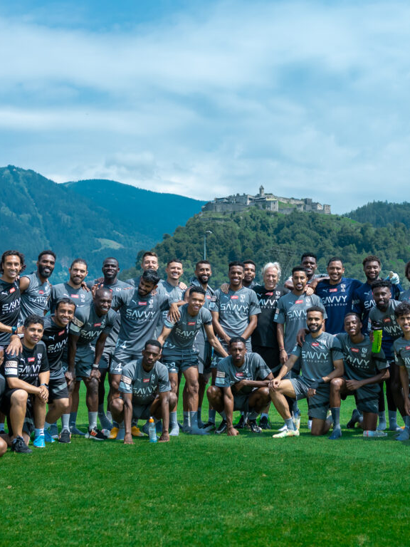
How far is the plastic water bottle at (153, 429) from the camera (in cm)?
796.9
